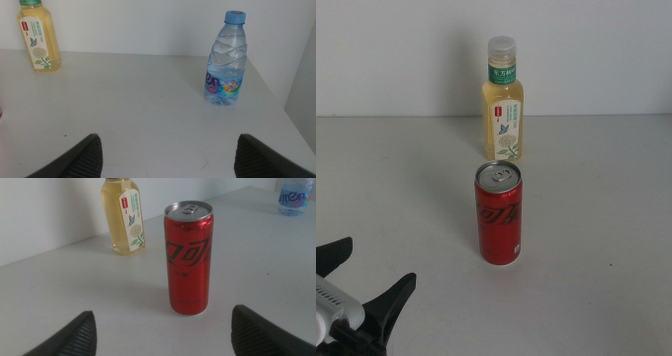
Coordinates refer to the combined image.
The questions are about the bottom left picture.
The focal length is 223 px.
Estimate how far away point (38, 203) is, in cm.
45.7
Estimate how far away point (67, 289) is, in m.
0.380
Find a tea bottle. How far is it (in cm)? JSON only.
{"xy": [125, 218], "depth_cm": 41.8}
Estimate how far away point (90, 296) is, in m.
0.358
